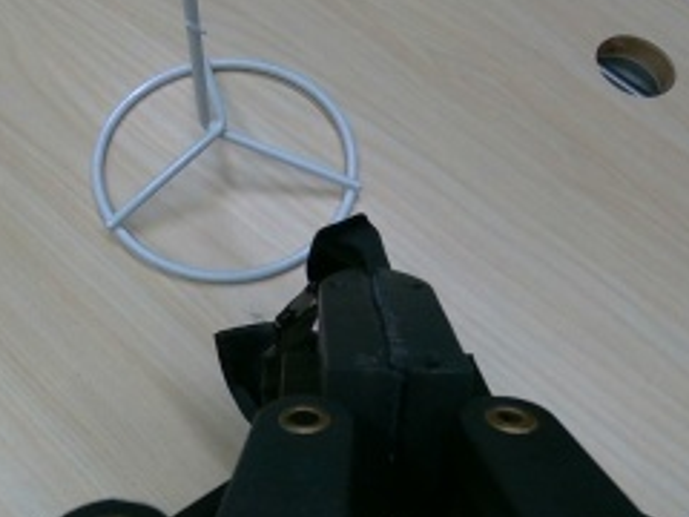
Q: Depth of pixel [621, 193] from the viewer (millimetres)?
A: 353 millimetres
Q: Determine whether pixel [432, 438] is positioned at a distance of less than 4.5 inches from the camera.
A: yes
